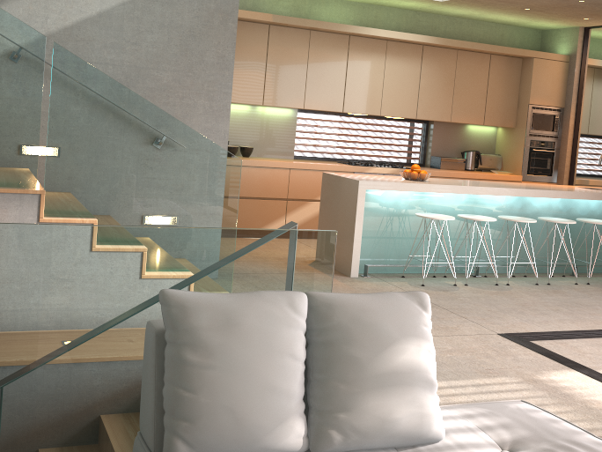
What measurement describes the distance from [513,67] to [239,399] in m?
8.95

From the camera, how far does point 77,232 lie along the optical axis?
281cm

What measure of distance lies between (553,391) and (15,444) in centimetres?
298

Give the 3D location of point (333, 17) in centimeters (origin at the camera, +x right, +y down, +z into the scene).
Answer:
(41, -262, 962)

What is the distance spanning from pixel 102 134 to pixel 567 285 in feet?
16.5

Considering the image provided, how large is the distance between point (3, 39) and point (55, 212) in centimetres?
109

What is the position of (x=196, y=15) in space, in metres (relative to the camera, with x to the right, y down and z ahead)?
(-0.86, -1.73, 6.28)

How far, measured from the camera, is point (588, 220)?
816 cm

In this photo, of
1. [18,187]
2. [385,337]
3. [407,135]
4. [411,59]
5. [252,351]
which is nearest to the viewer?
[252,351]

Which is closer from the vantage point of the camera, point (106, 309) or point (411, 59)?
point (106, 309)

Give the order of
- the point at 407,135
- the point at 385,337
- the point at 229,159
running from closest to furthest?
1. the point at 385,337
2. the point at 229,159
3. the point at 407,135

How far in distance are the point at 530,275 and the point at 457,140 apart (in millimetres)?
2994

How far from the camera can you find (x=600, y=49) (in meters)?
11.4

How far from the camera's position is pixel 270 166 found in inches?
352

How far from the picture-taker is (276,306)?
2.46 meters

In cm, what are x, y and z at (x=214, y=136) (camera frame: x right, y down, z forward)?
(-73, -76, 651)

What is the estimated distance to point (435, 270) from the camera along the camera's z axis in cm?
760

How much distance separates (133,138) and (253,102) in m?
4.17

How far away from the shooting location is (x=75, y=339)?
2873mm

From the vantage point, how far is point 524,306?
6.68 m

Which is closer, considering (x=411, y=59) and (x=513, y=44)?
(x=411, y=59)

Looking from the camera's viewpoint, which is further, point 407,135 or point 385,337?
point 407,135

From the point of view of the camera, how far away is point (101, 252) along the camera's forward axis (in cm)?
286
